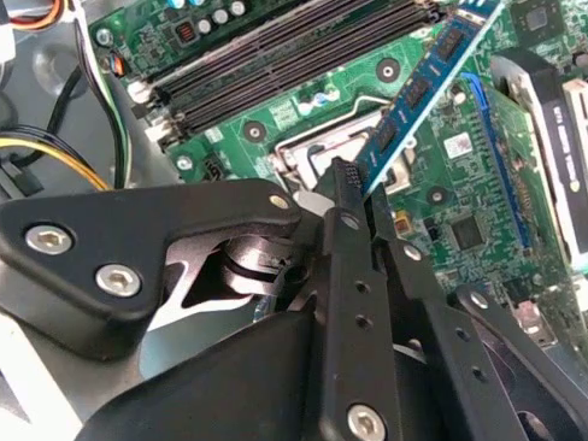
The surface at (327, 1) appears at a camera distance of 21 centimetres.
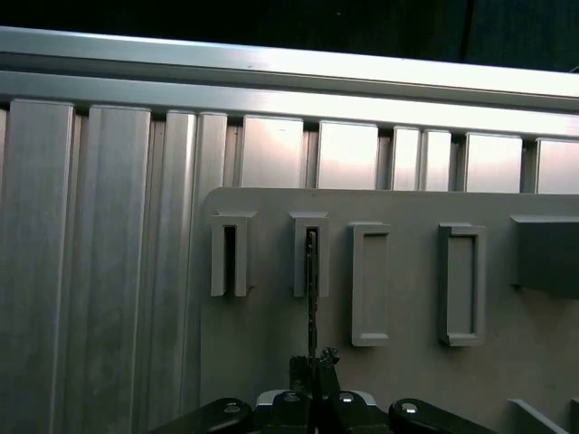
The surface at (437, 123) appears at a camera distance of 19 centimetres.
